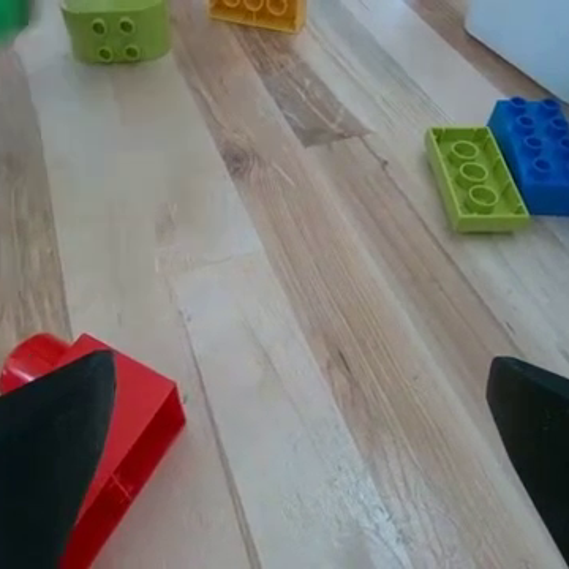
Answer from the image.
**If this photo were mirrored side-to-side, on which side of centre would the blue brick at (x=528, y=124) be: right or left?**
left

**Poking the blue brick at (x=528, y=124) so it moves toward the image's vertical centre line: right or left side?**
right

